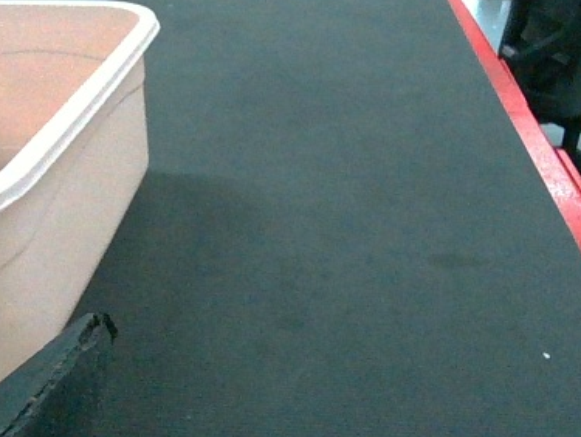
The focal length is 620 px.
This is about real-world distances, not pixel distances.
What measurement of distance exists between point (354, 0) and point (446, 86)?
397 millimetres

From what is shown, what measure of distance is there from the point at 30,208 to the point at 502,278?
0.321 m

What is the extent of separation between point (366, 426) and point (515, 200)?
0.281 meters

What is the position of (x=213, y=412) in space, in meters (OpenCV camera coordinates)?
(-0.044, 0.111, 0.360)

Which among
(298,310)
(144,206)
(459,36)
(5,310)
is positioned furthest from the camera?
(459,36)

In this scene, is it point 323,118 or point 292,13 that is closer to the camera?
point 323,118

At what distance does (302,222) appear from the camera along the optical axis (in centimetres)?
51.5

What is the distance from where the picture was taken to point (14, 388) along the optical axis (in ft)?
0.275

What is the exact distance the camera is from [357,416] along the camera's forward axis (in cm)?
35.6

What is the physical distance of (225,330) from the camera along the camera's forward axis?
0.410 meters

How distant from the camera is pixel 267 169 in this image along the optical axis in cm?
59.1

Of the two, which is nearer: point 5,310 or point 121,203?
point 5,310

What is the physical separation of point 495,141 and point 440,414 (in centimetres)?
36.7

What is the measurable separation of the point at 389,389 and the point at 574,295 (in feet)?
0.536

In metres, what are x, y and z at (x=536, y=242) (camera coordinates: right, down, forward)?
(0.196, 0.019, 0.490)

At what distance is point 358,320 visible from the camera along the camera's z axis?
0.417 m

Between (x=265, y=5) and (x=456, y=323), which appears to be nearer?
(x=456, y=323)

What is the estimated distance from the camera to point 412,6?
106.3cm

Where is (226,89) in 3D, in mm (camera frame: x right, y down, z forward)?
(-78, -160, 762)

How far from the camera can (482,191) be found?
1.827 feet

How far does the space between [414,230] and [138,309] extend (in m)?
0.225

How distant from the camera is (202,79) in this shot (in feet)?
2.598

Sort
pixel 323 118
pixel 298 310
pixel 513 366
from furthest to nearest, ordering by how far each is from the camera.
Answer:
pixel 323 118, pixel 298 310, pixel 513 366
